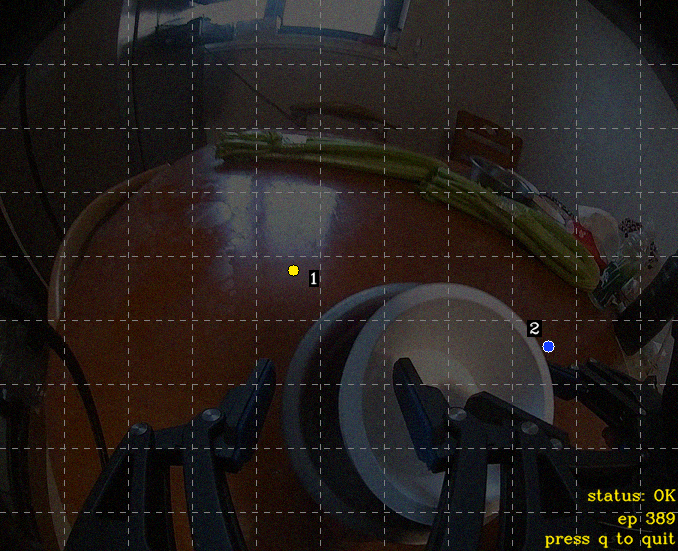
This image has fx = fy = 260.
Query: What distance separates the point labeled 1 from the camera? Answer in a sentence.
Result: From the viewpoint of this photo, the point labeled 1 is 24.7cm away.
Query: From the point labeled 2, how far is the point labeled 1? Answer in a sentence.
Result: The distance separating the point labeled 2 and the point labeled 1 is roughly 32.3cm.
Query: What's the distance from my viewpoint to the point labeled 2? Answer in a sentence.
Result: Along the camera's viewing axis, the point labeled 2 is 24.5cm out.
